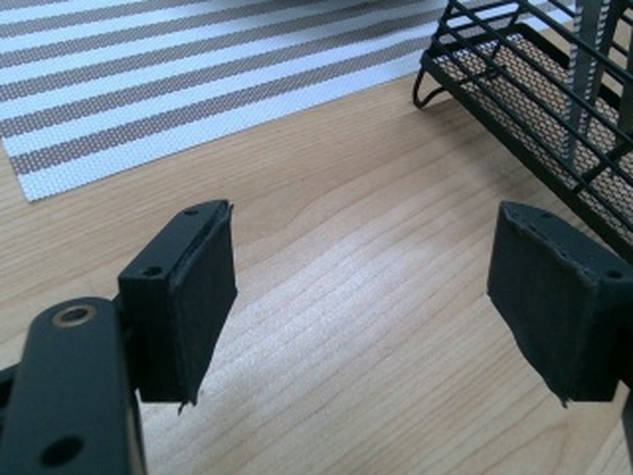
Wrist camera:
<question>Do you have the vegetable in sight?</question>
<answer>No.</answer>
<question>The placemat seen at [163, 68] is how far from the camera? Answer in cm. Use a full sentence.</question>
<answer>Looking through the camera, the placemat seen at [163, 68] is about 22.3 centimetres away.</answer>
<question>i need the depth for pixel [48, 185]
Answer in cm. Use a full sentence.</question>
<answer>In this image, the depth of pixel [48, 185] is roughly 17.6 centimetres.</answer>
<question>Tell me: pixel [244, 428] or pixel [386, 149], which is nearer the camera? Use a full sentence.</question>
<answer>When pixel [244, 428] and pixel [386, 149] are compared by distance to the camera, the closer is pixel [244, 428].</answer>
